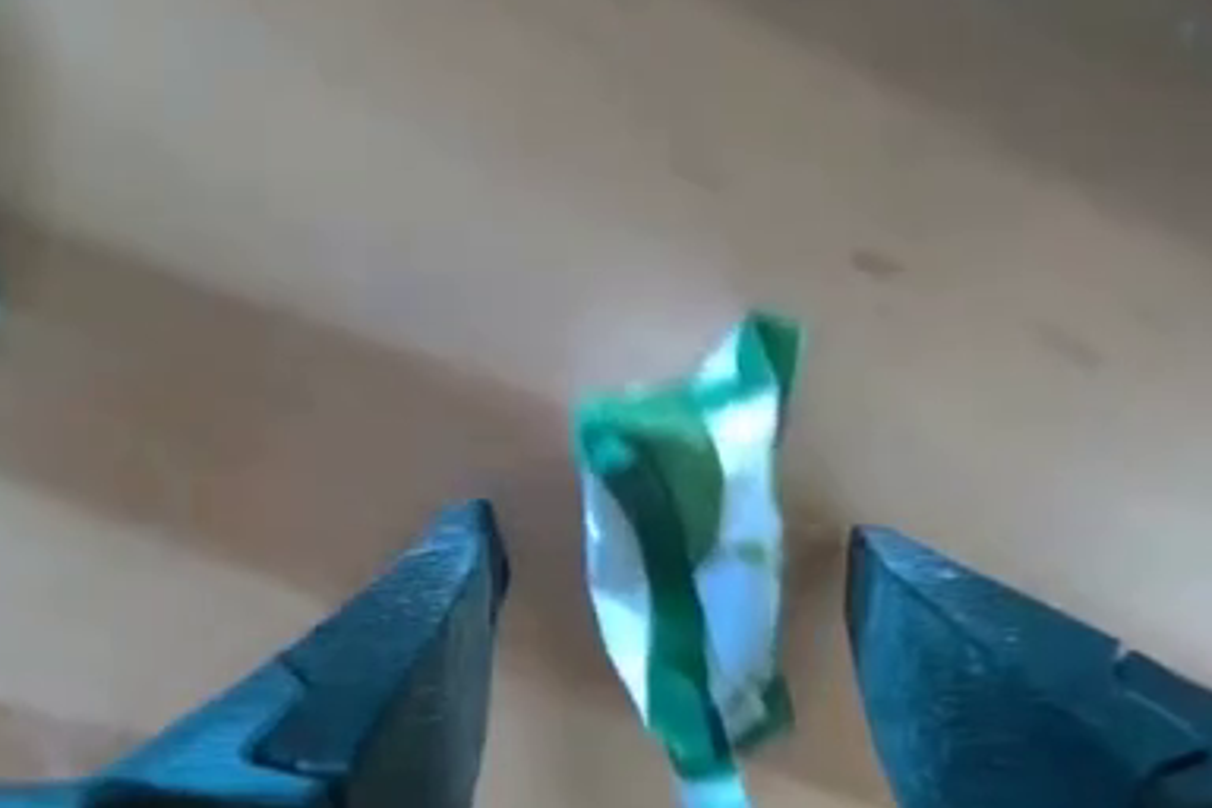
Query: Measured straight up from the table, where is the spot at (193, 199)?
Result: around 0.000 m
